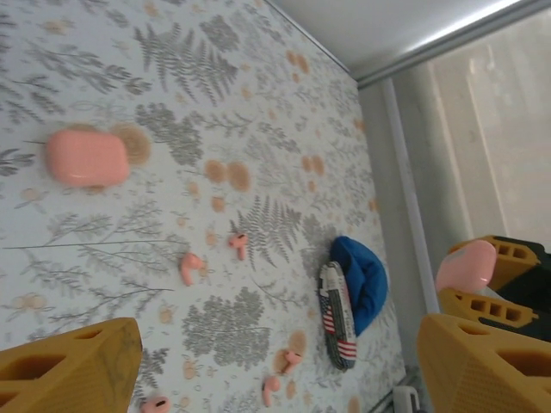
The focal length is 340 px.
(1) An instruction says 'move ___ from the flag-striped pouch at (337, 318) to reach the small salmon-pink earbud at (192, 261)' in the camera's view. Which word would make it wrong, right or left?
Solution: Right.
(2) If this photo were rotated 90 degrees clockwise, would the flag-striped pouch at (337, 318) be below or above the small salmon-pink earbud at (192, 261)?
Solution: Below.
(3) To keep a napkin apart from the salmon-pink charging case at (84, 158), which side of the photo, left or right, should it be placed on?
Solution: Right.
(4) When painting this scene from back to front, would the small salmon-pink earbud at (192, 261) be painted after the flag-striped pouch at (337, 318)?
Solution: Yes.
(5) Scanning the photo from its right edge to its left, does the centre come after or before the salmon-pink charging case at (84, 158)?
Solution: Before.
